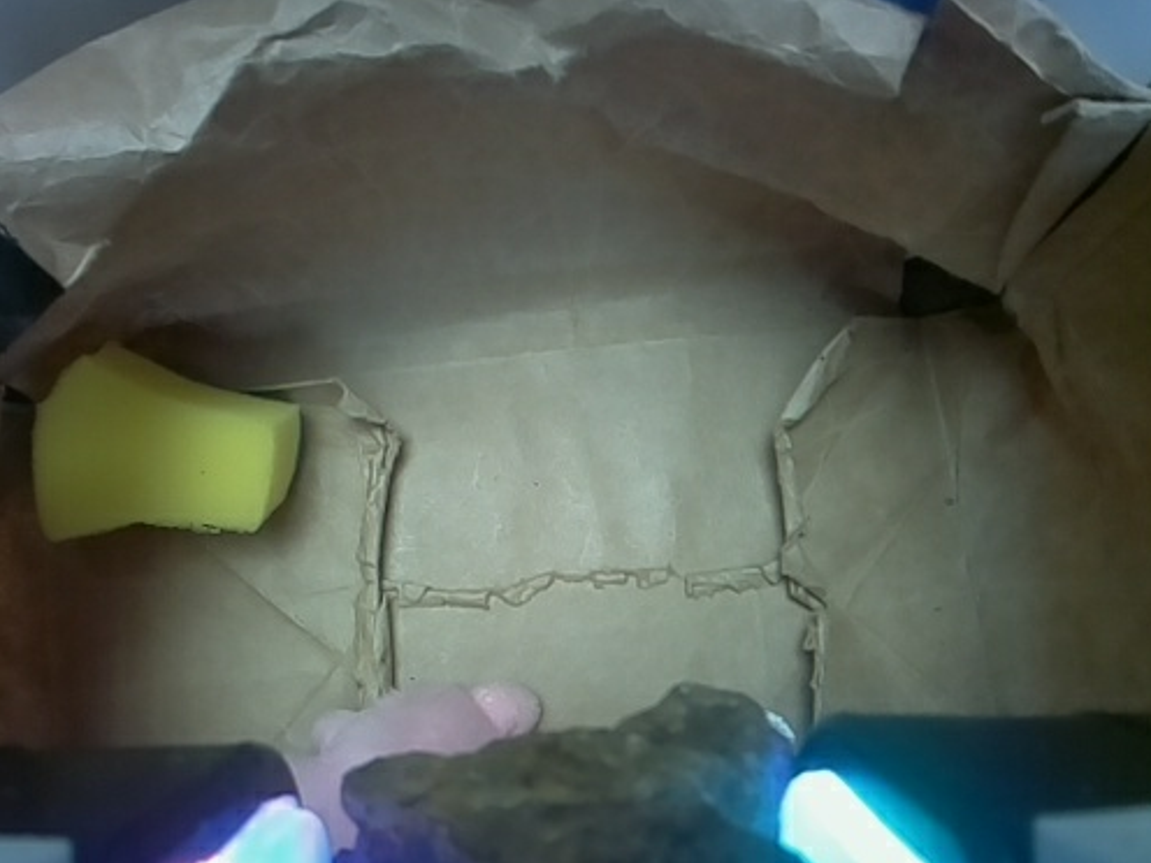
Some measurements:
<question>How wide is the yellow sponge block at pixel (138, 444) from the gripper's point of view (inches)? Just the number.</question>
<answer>1.4</answer>
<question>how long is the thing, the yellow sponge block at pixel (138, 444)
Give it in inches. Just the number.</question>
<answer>2.2</answer>
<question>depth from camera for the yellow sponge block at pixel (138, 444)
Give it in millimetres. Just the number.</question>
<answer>162</answer>
